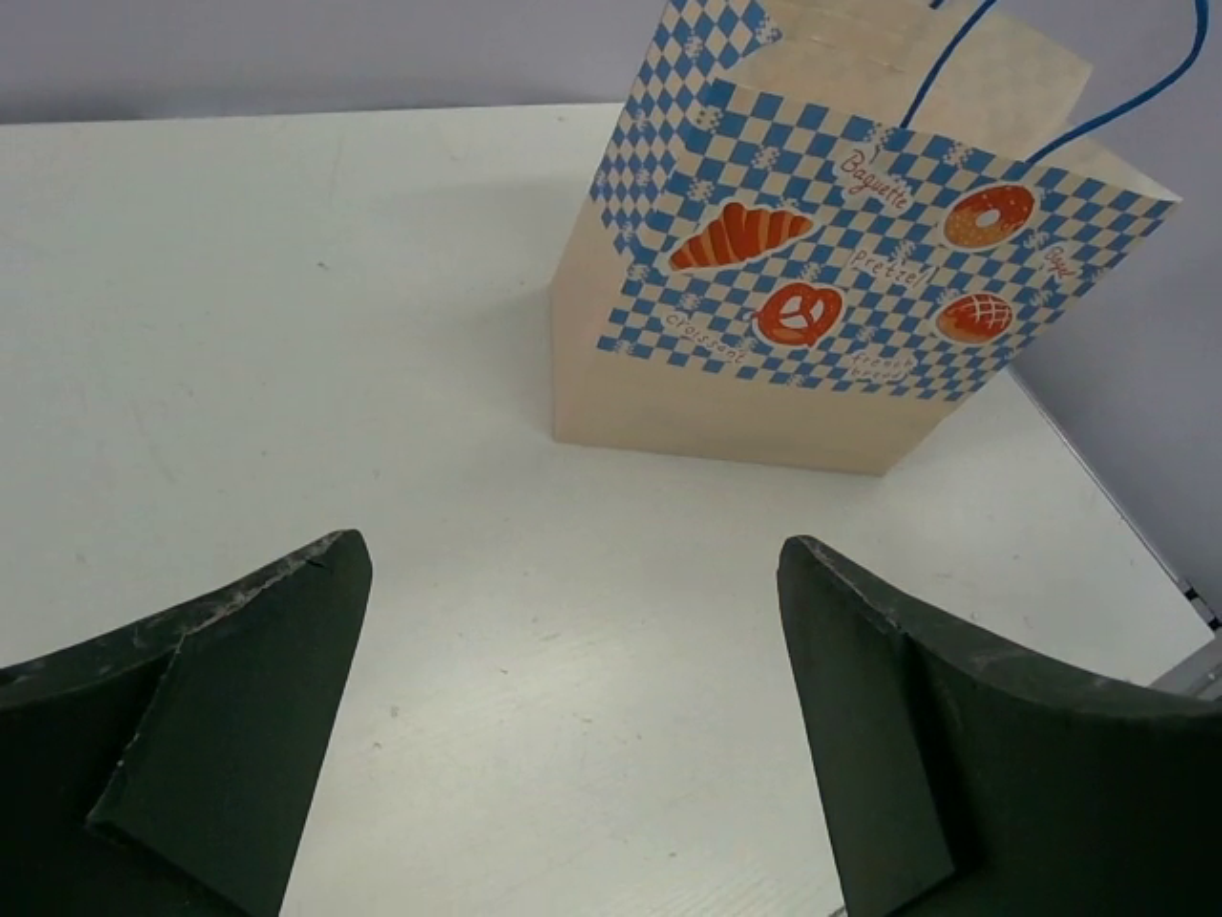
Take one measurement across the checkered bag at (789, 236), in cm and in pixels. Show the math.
True size ≈ 33.4 cm
Endpoints: (573, 236), (1142, 236)
Size in the image = 1142 − 573 = 569 px
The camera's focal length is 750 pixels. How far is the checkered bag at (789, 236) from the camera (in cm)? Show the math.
Depth = focal length × true size ÷ size in the image = 750 × 33.4 ÷ 569 = 44.0 cm
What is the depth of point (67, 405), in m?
0.45
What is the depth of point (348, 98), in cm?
64.6
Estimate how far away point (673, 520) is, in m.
0.53
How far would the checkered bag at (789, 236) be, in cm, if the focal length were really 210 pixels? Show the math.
Depth = focal length × true size ÷ size in the image = 210 × 33.4 ÷ 569 = 12.3 cm
